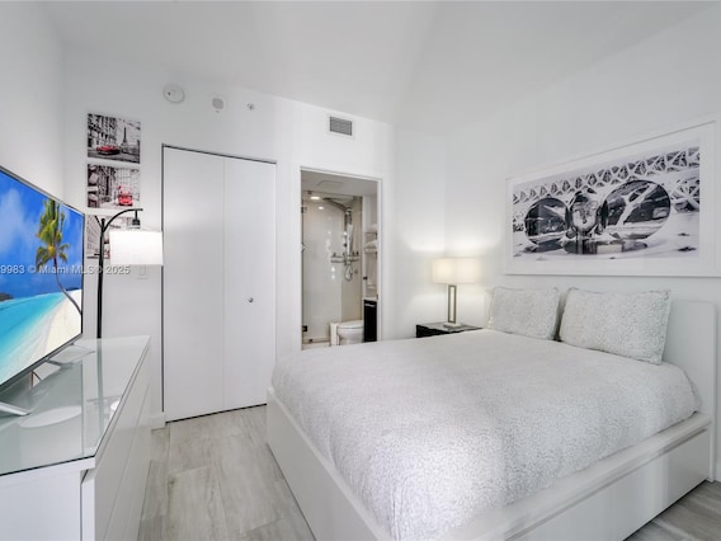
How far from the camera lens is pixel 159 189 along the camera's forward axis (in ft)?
8.94

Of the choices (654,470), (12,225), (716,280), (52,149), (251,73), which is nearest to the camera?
(12,225)

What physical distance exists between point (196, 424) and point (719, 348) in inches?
137

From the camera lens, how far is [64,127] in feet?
8.04

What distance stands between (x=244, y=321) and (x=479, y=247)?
7.81ft

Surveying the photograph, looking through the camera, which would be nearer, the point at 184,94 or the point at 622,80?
the point at 622,80

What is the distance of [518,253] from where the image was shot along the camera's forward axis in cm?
301

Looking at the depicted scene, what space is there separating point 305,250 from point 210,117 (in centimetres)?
252

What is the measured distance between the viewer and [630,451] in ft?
4.63

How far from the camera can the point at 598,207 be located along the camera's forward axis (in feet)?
7.91

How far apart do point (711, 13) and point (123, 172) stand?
3.91m

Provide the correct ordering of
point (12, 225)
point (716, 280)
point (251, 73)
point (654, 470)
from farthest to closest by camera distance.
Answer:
point (251, 73) > point (716, 280) > point (654, 470) > point (12, 225)

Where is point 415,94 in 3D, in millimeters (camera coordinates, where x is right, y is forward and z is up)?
(503, 3051, 1579)

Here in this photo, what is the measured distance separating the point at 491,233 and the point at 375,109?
5.45ft

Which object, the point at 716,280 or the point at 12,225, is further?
the point at 716,280

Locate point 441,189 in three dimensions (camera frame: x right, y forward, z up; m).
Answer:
(0.95, 3.97, 0.94)

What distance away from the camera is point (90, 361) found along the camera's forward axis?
1.65 metres

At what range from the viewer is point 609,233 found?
2.34 m

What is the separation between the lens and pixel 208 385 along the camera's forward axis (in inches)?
114

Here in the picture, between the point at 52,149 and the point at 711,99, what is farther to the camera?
the point at 52,149

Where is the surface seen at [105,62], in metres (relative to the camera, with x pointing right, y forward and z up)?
(-1.85, 2.57, 1.52)

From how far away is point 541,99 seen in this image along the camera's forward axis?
2849mm

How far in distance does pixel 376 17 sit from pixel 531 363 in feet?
7.49
